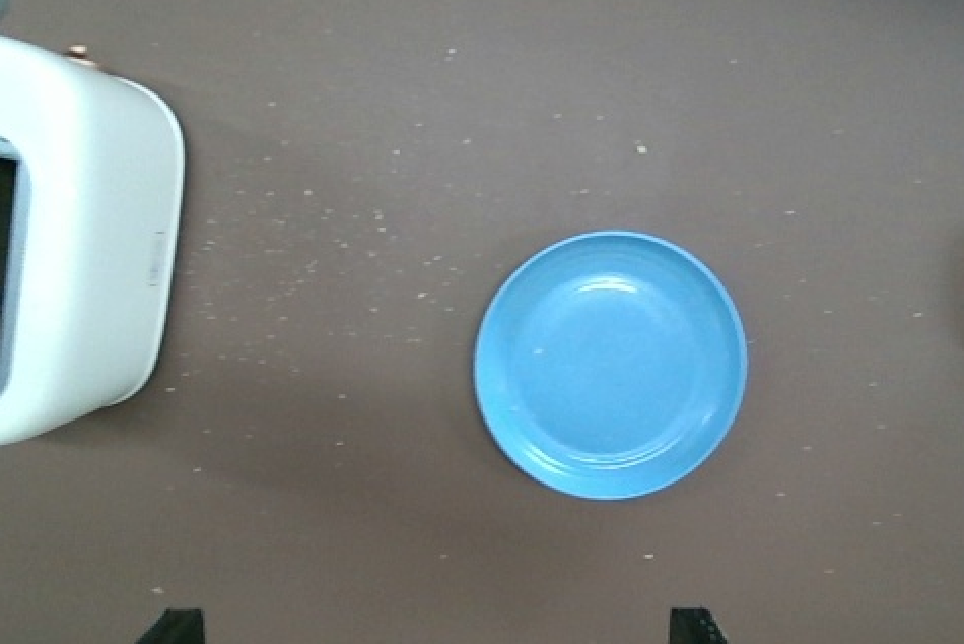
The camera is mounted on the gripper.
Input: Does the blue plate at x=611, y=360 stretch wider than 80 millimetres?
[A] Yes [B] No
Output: A
